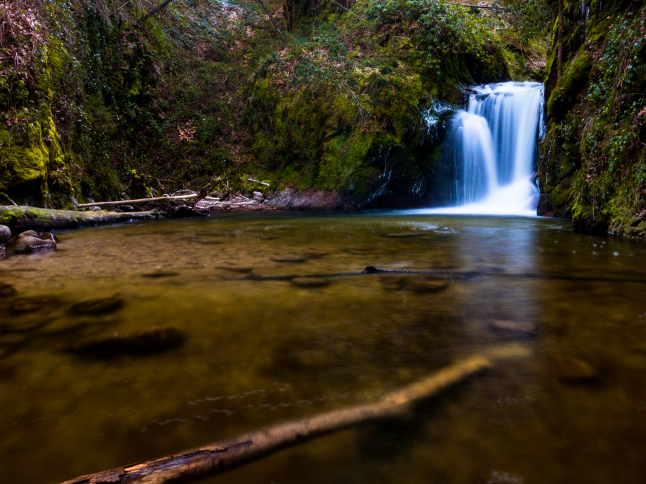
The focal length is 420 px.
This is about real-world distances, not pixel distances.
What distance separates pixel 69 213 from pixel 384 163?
687 centimetres

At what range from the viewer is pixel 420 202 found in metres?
11.5

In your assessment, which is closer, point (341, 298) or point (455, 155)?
point (341, 298)

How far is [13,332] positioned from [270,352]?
1576mm

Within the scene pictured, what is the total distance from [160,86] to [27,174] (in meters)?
6.65

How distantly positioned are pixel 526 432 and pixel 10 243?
243 inches

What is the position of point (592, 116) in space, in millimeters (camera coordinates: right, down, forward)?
(4576, -2127, 6404)

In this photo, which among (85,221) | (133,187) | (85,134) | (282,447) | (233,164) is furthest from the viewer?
(233,164)

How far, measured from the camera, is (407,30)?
11.8 meters

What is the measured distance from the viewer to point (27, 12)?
309 inches

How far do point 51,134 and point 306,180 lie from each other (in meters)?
5.91

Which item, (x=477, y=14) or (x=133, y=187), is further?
(x=477, y=14)

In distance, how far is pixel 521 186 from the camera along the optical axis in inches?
401

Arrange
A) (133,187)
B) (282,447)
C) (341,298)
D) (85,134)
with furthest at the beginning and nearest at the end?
(133,187)
(85,134)
(341,298)
(282,447)

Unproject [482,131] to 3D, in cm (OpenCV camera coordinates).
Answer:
(443, -308, 1093)

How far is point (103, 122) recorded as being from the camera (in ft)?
34.1

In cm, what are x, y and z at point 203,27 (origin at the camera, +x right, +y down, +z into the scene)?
(-418, -783, 1559)

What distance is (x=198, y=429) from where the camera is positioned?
162 centimetres

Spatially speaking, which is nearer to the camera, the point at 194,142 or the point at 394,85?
the point at 394,85

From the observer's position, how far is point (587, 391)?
1.64 meters

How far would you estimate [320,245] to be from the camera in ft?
18.4

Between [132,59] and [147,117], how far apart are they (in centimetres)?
148

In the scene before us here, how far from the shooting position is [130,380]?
6.74 ft
